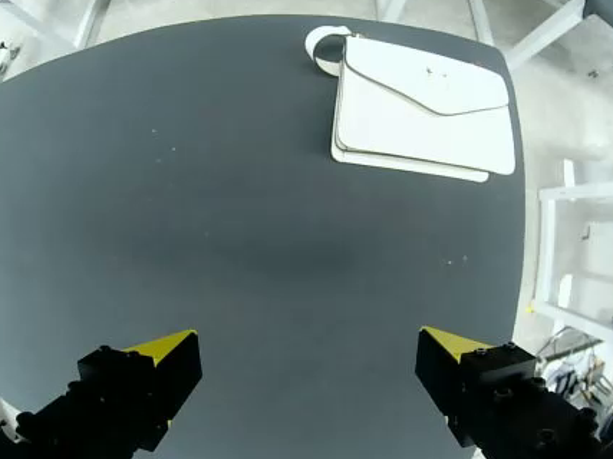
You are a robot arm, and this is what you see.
measured depth of pixel (517, 274)	33 centimeters
pixel (378, 75) distance from viewpoint	26 centimeters
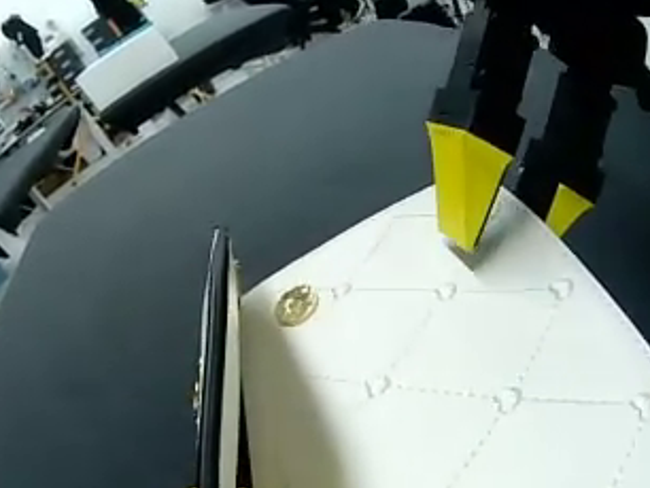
measured depth of pixel (466, 423)	12 centimeters
pixel (62, 3) distance from viewpoint	407 centimeters
